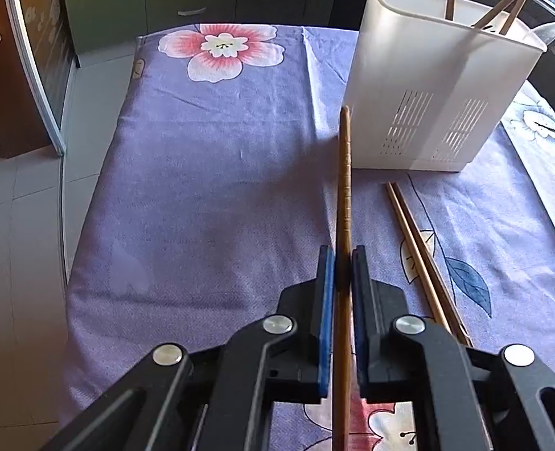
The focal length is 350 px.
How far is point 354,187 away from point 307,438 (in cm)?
20.7

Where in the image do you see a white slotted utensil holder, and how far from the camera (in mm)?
(435, 83), 220 mm

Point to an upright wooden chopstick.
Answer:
(345, 186)

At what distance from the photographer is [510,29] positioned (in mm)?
212

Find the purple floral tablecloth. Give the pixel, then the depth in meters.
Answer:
[207,163], 0.301 meters

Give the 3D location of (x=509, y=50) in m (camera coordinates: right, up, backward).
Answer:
(0.162, 0.121, -0.186)

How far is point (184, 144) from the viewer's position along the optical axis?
1.022 ft

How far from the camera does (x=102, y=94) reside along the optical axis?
140.1cm

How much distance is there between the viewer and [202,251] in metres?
0.257

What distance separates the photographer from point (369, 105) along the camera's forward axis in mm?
243

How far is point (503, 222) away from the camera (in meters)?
0.286

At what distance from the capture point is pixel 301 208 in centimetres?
28.2

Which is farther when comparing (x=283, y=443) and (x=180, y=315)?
(x=180, y=315)

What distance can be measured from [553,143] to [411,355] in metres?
0.467

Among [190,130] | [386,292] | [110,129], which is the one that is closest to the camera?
[386,292]

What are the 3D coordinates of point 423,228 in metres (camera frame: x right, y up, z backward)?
(0.123, -0.004, -0.280)

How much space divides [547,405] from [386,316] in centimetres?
4.9

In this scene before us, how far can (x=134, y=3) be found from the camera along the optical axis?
1320 millimetres

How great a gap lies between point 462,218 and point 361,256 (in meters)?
0.223

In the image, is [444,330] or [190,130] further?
[190,130]
